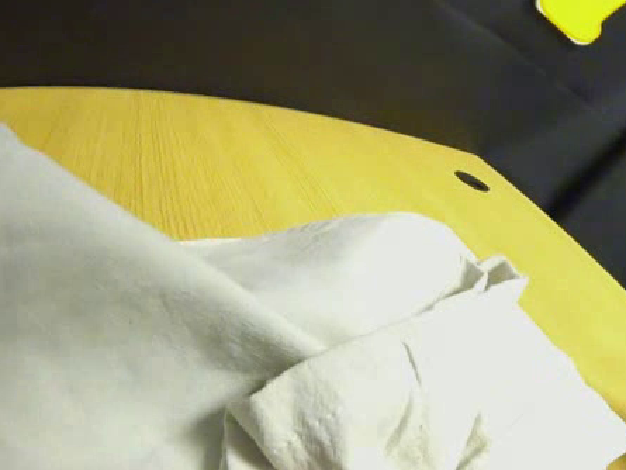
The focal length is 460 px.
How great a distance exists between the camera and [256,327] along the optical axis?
0.420 ft

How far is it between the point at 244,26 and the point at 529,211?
458 mm

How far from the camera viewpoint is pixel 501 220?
0.495 m

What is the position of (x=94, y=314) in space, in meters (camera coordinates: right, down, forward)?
(-0.068, 0.023, 0.125)

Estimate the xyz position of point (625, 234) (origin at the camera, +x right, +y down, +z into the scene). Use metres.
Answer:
(0.595, -0.033, 0.725)

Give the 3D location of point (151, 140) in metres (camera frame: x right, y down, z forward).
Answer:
(-0.138, -0.096, 0.360)

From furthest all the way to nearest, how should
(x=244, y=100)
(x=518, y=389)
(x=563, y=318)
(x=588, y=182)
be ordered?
1. (x=588, y=182)
2. (x=244, y=100)
3. (x=563, y=318)
4. (x=518, y=389)

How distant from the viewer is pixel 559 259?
1.548ft

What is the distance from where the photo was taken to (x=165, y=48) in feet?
1.425

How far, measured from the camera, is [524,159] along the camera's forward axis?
708 millimetres

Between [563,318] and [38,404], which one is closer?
[38,404]

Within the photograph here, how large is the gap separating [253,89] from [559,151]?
1.737ft

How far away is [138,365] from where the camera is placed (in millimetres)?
123

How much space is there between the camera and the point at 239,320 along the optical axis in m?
0.128

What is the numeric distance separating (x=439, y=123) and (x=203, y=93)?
0.330 meters

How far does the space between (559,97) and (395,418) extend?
0.690 m

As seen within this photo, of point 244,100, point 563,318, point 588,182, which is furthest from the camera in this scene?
point 588,182

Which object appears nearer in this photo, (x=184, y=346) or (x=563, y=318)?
(x=184, y=346)

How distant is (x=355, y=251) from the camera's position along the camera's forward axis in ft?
0.625

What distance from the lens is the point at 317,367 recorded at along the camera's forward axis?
0.119 meters

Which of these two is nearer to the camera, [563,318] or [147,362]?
[147,362]

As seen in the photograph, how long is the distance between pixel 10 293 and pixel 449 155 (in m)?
0.610

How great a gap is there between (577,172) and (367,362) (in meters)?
0.807
